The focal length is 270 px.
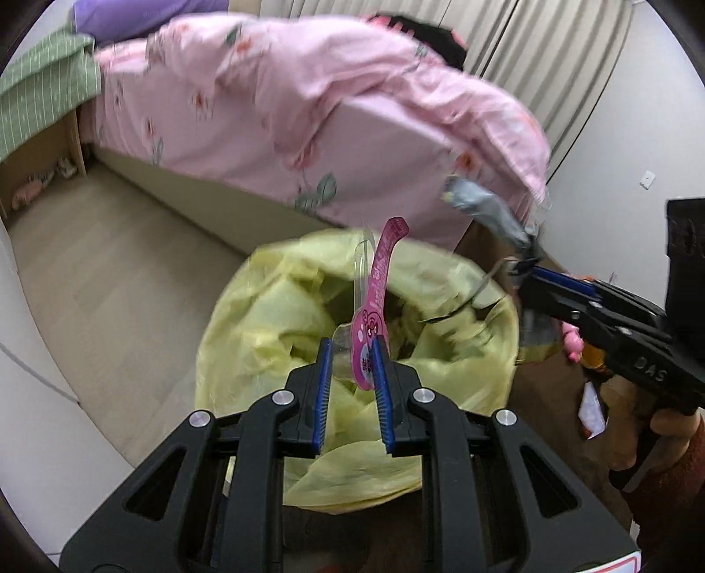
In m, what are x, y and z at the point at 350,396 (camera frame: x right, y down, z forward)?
(0.001, 0.082, 0.183)

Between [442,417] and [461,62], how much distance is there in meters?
0.86

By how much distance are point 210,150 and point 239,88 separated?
0.26 meters

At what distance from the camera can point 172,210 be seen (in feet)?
2.72

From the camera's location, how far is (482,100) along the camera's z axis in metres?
0.34

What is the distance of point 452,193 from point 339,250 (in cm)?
13.5

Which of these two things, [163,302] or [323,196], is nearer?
[323,196]

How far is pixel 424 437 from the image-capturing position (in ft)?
0.21

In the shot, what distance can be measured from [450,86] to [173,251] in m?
0.88

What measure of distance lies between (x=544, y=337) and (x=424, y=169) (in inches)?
14.67

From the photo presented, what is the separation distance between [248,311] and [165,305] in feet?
2.07

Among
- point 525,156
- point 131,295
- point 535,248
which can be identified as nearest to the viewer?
point 535,248

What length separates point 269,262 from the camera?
0.712 feet

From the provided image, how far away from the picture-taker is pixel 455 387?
19.5 centimetres

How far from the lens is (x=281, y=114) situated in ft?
1.23

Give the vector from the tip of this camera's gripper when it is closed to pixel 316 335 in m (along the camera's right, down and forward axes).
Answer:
(-0.028, 0.011, 0.098)

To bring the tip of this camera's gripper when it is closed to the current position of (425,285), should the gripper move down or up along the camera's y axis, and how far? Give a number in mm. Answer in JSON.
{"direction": "up", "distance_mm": 31}

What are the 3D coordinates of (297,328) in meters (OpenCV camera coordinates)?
(-0.039, 0.036, 0.202)

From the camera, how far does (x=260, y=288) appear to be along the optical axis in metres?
0.20

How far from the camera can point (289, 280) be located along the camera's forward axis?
21.0cm

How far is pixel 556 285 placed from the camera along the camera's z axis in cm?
11.5

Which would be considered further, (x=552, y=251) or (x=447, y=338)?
(x=552, y=251)

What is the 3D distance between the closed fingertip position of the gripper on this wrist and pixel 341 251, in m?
0.12

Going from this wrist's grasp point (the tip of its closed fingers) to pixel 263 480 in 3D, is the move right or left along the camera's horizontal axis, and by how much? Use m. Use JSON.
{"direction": "left", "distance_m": 0.019}

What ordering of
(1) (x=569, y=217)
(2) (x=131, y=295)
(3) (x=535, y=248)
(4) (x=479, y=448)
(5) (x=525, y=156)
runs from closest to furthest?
(4) (x=479, y=448) < (3) (x=535, y=248) < (5) (x=525, y=156) < (2) (x=131, y=295) < (1) (x=569, y=217)

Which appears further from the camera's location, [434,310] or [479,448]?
[434,310]

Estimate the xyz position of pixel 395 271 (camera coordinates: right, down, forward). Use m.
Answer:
(0.039, -0.009, 0.230)
